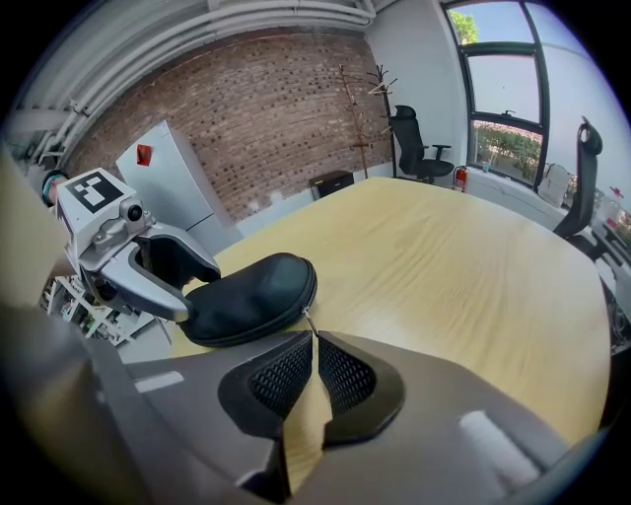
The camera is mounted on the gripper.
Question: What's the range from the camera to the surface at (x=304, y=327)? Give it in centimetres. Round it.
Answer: 14 centimetres

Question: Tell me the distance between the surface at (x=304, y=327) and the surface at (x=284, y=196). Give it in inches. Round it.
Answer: 74 inches

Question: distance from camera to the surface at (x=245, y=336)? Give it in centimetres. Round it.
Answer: 10 centimetres

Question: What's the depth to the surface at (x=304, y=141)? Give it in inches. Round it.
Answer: 60 inches

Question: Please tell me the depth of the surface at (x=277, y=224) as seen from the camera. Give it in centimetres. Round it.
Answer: 33 centimetres

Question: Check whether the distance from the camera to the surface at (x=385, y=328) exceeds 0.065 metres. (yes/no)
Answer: yes

